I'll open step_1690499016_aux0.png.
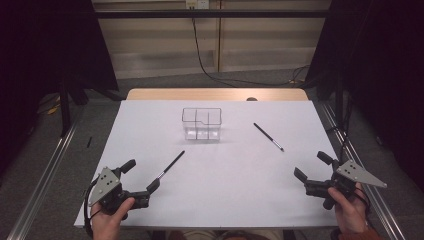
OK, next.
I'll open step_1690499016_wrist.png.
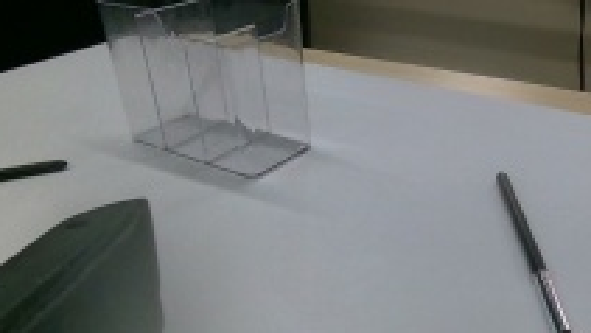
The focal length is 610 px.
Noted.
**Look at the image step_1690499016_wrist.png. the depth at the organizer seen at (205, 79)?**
0.377 meters

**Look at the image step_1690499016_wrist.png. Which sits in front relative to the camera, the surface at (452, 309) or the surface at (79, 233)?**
the surface at (79, 233)

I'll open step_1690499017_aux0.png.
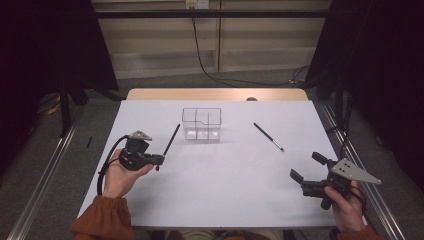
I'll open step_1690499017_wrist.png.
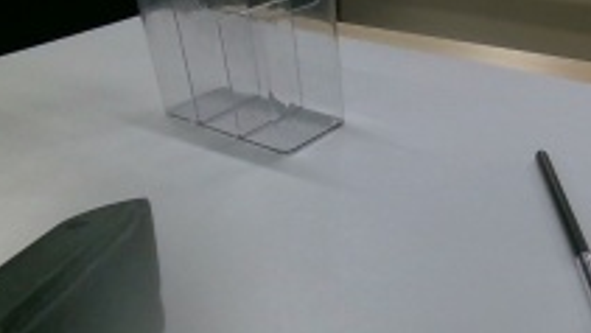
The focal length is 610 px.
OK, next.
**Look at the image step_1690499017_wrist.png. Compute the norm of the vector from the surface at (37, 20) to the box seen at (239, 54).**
0.733 meters

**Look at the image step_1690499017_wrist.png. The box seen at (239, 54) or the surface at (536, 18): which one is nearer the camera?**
the box seen at (239, 54)

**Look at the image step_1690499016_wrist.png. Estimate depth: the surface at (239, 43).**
0.357 meters

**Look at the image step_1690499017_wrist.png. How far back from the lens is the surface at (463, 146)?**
0.362 meters

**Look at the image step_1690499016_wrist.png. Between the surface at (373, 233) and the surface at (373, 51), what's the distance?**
1.552 meters

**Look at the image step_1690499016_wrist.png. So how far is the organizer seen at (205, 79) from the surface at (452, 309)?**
0.204 meters

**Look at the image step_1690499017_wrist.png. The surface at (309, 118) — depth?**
0.388 meters

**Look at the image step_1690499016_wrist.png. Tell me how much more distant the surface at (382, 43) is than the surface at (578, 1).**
0.402 meters

